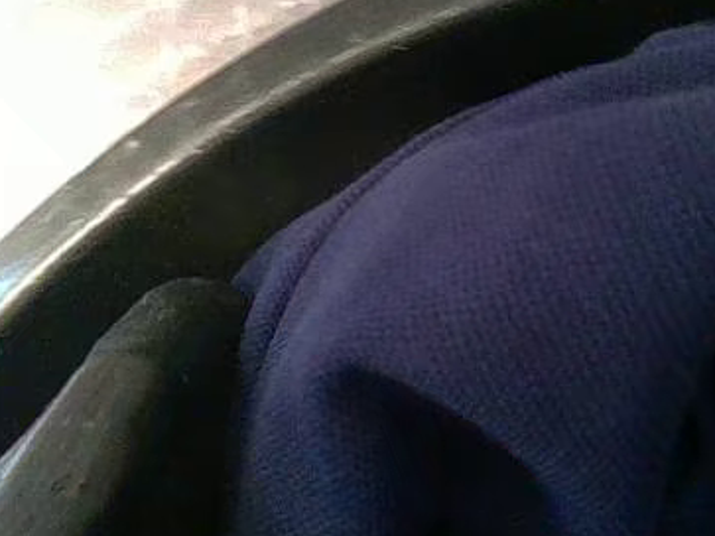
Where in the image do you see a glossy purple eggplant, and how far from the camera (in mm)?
I can't tell, because I don't see any glossy purple eggplant.

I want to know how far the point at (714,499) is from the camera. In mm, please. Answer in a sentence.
Seen from the camera, the point at (714,499) lies at a depth of 67 mm.

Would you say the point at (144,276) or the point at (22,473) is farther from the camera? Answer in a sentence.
Seen from the camera, of the point at (144,276) and the point at (22,473) the further one is the point at (144,276).

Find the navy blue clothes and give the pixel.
(603,314)

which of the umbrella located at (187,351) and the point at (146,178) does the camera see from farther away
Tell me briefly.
I don't see any umbrella in this image.

